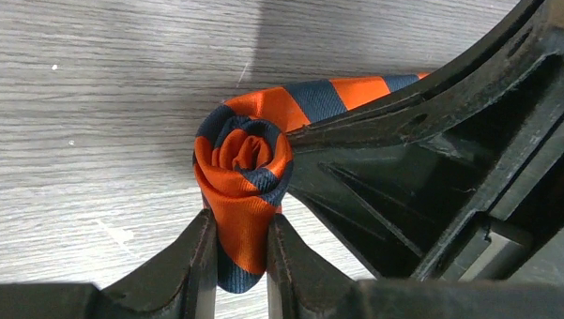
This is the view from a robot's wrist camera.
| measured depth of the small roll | 0.133 m |
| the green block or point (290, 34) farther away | not visible |
